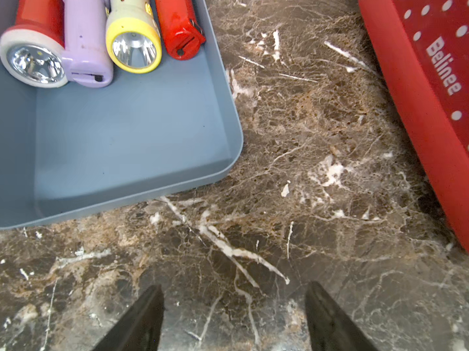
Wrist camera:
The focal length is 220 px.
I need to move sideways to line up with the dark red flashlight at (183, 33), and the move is 4.8 cm left.
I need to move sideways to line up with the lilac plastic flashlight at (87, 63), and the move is 12.4 cm left.
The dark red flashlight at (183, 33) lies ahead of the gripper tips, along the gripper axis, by 16.8 cm.
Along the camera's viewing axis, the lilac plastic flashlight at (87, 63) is 18.3 cm out.
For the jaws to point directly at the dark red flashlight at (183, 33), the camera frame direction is up.
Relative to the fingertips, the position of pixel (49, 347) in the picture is lower.
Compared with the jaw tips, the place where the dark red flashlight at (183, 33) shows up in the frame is higher.
